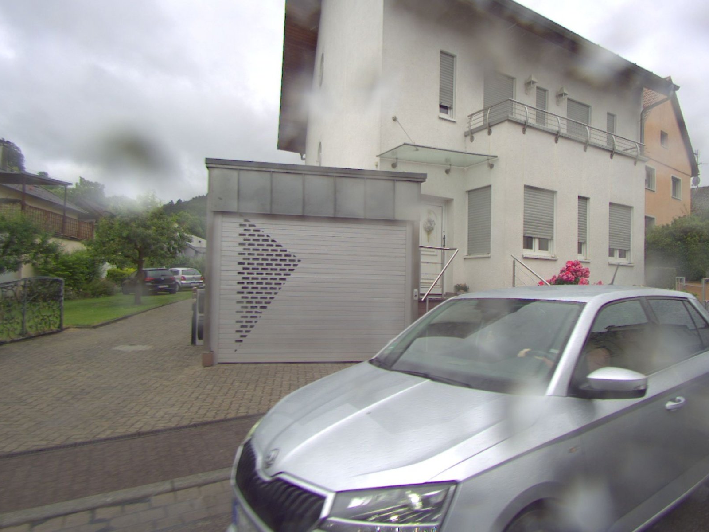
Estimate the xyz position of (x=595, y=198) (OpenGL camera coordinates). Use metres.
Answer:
(5.92, 1.59, -10.47)

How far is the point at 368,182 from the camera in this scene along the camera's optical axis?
7563 millimetres

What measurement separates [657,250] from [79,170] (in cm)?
7979

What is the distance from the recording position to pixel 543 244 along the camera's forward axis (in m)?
9.70

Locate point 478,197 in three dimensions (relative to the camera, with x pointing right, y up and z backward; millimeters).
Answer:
(2756, 1460, -9558)

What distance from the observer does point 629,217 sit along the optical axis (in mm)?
11225

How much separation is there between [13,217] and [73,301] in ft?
10.6

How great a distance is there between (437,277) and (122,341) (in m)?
6.50

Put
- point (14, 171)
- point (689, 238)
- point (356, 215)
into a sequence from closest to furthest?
point (356, 215) → point (689, 238) → point (14, 171)

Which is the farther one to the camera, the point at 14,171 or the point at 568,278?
the point at 14,171

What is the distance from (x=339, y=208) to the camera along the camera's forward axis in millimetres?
7524

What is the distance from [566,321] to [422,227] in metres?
7.53

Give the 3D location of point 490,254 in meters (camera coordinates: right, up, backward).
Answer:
(2.90, 0.24, -9.15)

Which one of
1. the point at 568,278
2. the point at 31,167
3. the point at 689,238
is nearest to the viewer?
the point at 568,278

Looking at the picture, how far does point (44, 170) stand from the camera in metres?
21.7

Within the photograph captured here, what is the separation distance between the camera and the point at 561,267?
843 cm

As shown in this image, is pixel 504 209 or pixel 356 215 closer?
pixel 356 215

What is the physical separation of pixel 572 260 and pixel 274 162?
20.1ft

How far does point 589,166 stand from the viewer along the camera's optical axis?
1037 cm

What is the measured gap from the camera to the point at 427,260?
978 centimetres

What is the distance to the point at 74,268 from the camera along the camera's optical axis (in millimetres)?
21917

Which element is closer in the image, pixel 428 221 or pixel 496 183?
pixel 496 183

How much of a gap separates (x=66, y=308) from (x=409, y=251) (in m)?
10.0
